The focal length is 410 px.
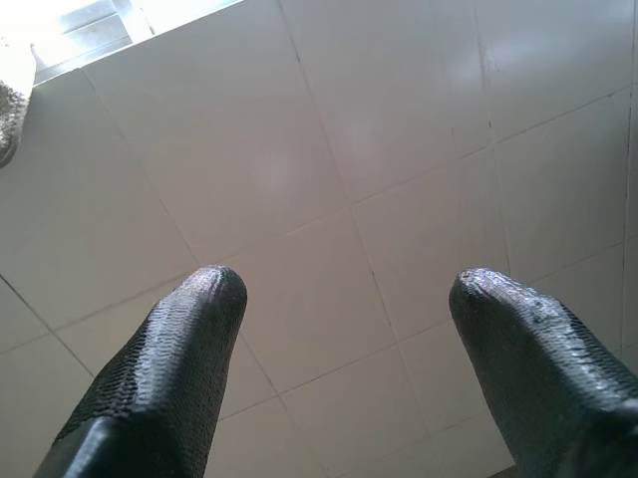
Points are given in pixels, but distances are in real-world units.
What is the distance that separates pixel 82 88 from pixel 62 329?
0.926ft

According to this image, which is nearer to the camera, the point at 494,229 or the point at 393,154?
the point at 393,154

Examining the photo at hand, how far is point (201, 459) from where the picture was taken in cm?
7.1

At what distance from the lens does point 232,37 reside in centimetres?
38.0

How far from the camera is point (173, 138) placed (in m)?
0.408

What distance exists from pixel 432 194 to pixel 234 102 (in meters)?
0.260

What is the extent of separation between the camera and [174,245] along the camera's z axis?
0.458 metres

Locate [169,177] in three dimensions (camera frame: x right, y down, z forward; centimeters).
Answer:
(-16.0, -6.2, 42.4)

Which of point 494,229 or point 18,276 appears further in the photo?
point 494,229

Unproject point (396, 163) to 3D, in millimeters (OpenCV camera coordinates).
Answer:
(87, -86, 476)

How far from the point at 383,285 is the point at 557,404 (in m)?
0.489

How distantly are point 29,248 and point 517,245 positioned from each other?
606 millimetres

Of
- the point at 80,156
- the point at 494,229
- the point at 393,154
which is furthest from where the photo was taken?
the point at 494,229

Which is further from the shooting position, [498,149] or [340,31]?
[498,149]

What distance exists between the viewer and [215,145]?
1.377 ft

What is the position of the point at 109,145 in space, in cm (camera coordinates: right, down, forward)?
(-21.1, -9.0, 39.7)

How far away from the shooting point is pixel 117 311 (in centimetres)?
48.0

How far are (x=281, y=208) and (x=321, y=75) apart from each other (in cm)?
15.1

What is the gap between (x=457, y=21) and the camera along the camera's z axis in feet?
1.381

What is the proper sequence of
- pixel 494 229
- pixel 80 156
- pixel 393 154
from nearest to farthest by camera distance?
pixel 80 156
pixel 393 154
pixel 494 229

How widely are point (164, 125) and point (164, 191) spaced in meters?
0.070

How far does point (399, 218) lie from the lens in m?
0.508

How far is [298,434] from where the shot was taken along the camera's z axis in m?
0.645
